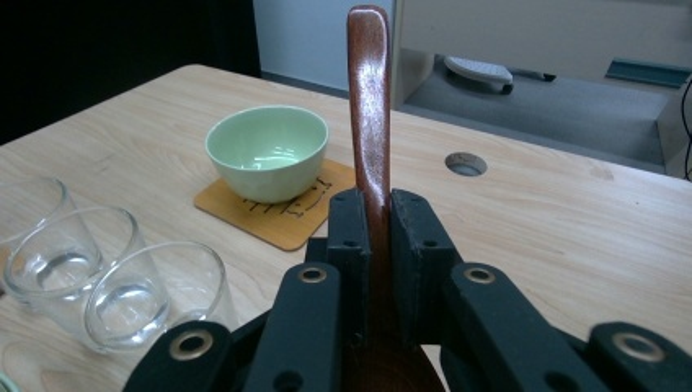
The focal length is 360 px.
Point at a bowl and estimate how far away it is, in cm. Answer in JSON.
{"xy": [268, 141], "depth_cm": 41.2}
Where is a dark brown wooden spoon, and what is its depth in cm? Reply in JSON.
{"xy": [385, 366], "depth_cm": 8.3}
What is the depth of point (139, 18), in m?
1.432
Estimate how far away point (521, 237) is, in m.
0.339
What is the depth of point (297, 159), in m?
0.408
